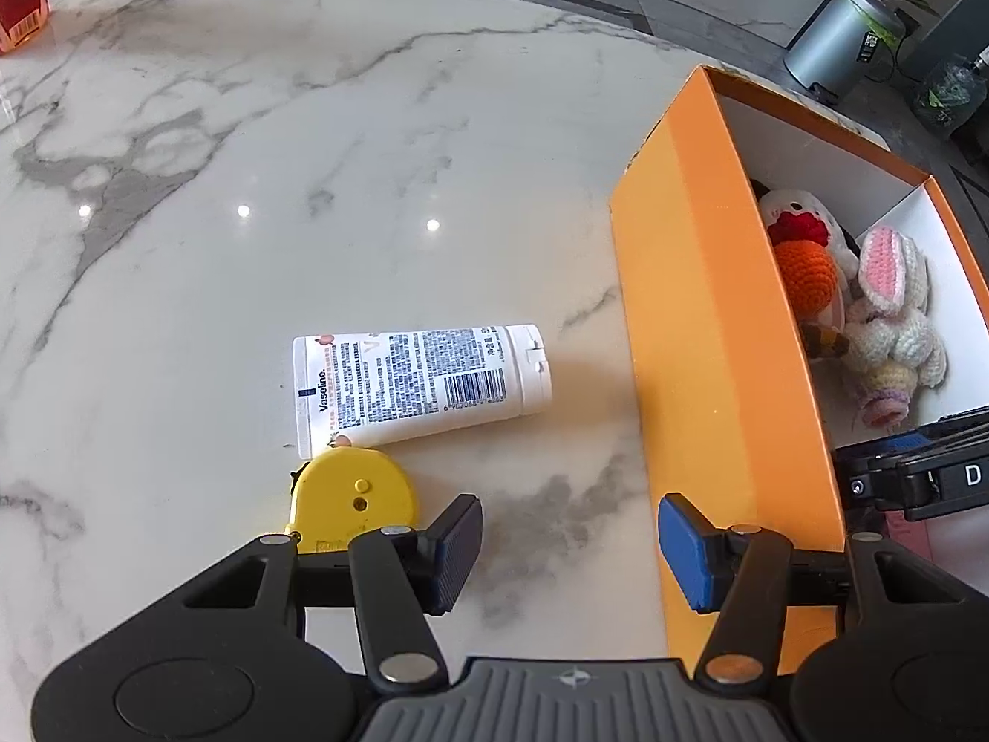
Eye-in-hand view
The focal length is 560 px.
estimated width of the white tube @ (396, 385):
45 millimetres
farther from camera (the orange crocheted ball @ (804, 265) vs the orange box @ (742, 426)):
The orange crocheted ball
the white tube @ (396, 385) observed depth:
227 millimetres
